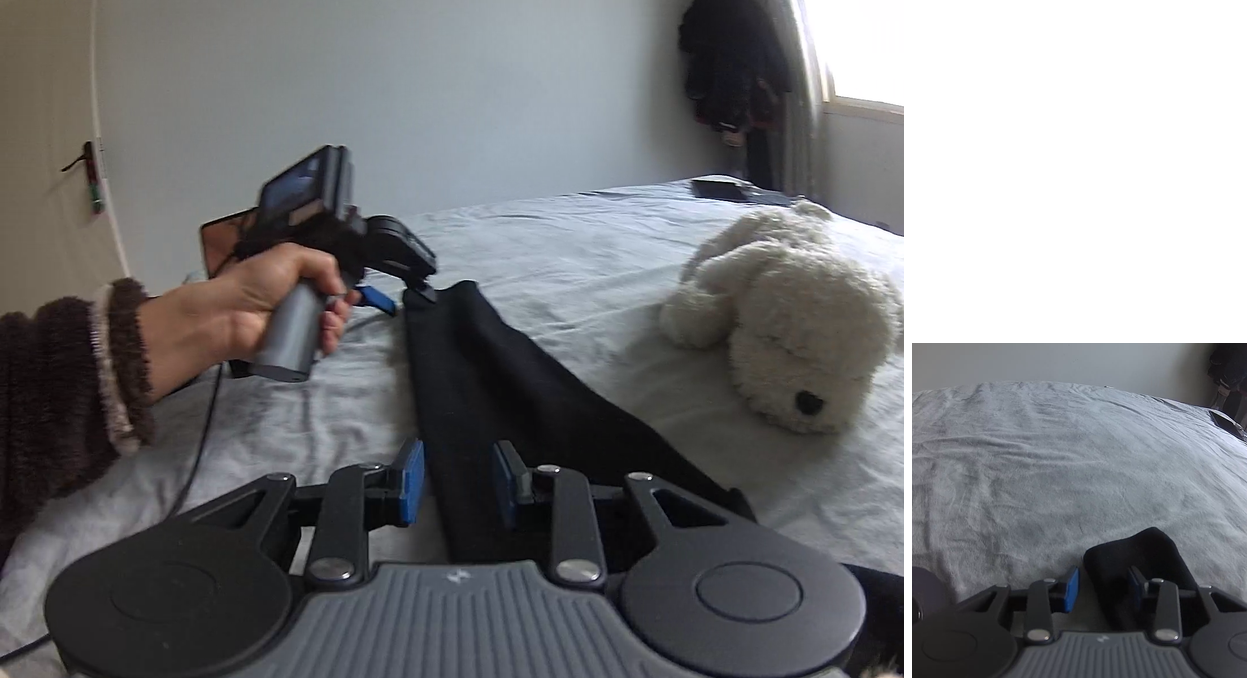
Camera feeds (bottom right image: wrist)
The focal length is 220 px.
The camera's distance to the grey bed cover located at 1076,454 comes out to 30.0 cm.
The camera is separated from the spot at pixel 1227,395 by 152.1 cm.
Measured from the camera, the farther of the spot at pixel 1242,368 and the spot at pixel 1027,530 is the spot at pixel 1242,368.
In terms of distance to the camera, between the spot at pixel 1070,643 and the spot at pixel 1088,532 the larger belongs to the spot at pixel 1088,532.
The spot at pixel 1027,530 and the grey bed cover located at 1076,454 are 15.3 cm apart.
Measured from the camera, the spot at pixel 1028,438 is 31.1 cm away.
